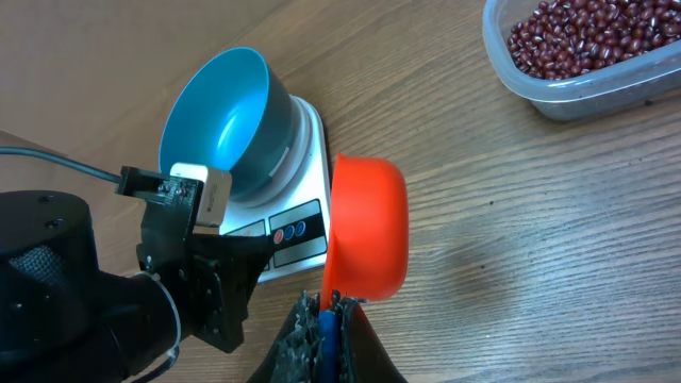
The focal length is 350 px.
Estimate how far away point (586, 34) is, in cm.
23.4
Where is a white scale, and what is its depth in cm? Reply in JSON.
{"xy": [284, 209], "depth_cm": 36.7}
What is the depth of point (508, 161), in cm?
28.0
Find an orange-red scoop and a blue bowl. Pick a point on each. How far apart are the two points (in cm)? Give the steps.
Orange-red scoop: pixel (365, 269), depth ~ 12.3 cm
Blue bowl: pixel (228, 133), depth ~ 42.8 cm
Gap across the image ~ 17.5 cm
Depth gap = 42.8 - 12.3 = 30.5 cm
Distance = sqrt(gap across the image**2 + depth gap**2) = sqrt(17.5**2 + 30.5**2) = 35.2 cm
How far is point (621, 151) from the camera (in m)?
0.239
